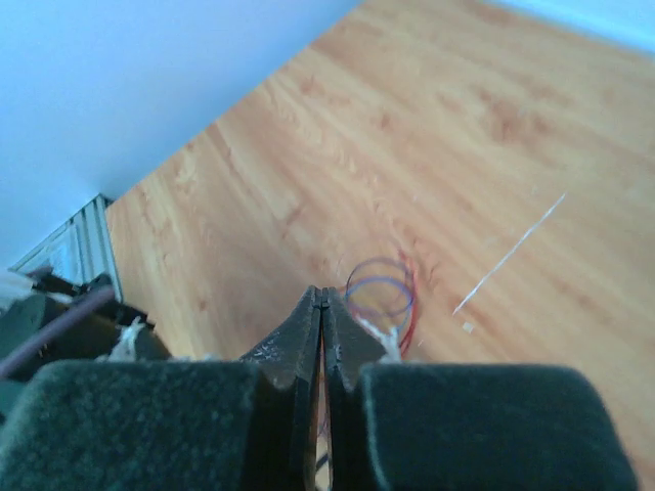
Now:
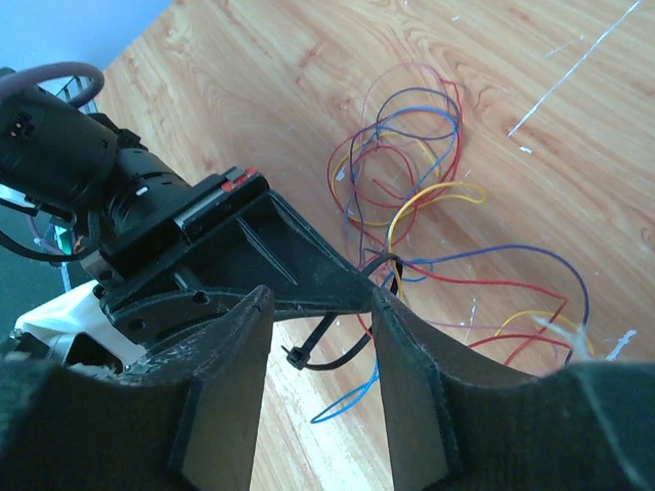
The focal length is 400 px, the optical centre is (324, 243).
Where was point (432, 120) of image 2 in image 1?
[392, 290]
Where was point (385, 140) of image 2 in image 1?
[353, 303]
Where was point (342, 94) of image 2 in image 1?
[320, 254]
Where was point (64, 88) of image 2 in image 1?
[82, 210]
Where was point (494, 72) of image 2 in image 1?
[444, 252]
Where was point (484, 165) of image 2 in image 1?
[434, 337]
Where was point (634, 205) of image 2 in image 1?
hidden
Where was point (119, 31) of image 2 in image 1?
[135, 165]
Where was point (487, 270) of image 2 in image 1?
hidden
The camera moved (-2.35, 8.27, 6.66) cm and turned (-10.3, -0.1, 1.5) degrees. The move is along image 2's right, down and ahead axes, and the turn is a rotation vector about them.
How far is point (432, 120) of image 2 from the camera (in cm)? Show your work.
Match in image 1: (392, 290)
Lens distortion: small
With the camera's turn undone = (392, 290) rotated by (10.3, 0.1, -1.5) degrees = (393, 216)
Disparity in y = 216 - 120 = 96 px
Pixels from centre = 216 - 243 = -27 px
Depth = (focal length · move down - pixels from centre · move ahead) / disparity = (400 · 8.27 - (-27) · 6.66) / 96 = (3308 - (-179.82)) / 96 = 3487.82 / 96 = 36.3 cm
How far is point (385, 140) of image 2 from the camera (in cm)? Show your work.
Match in image 1: (353, 303)
Lens distortion: small
With the camera's turn undone = (353, 303) rotated by (10.3, 0.1, -1.5) degrees = (354, 230)
Disparity in y = 230 - 140 = 90 px
Pixels from centre = 230 - 243 = -13 px
Depth = (focal length · move down - pixels from centre · move ahead) / disparity = (400 · 8.27 - (-13) · 6.66) / 90 = (3308 - (-86.58)) / 90 = 3394.58 / 90 = 37.7 cm
